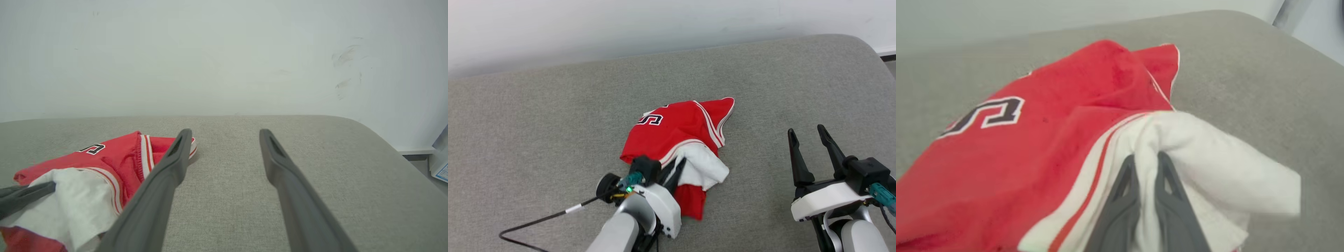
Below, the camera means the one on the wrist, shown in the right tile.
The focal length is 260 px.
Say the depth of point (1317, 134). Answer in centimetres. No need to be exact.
Approximately 24 cm

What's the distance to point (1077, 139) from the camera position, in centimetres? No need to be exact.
Approximately 13 cm

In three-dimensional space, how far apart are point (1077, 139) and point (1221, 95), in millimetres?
Approximately 187 mm

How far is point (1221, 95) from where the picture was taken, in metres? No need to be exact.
Approximately 0.26 m

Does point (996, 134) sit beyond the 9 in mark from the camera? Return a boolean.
False

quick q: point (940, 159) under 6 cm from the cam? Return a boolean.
False

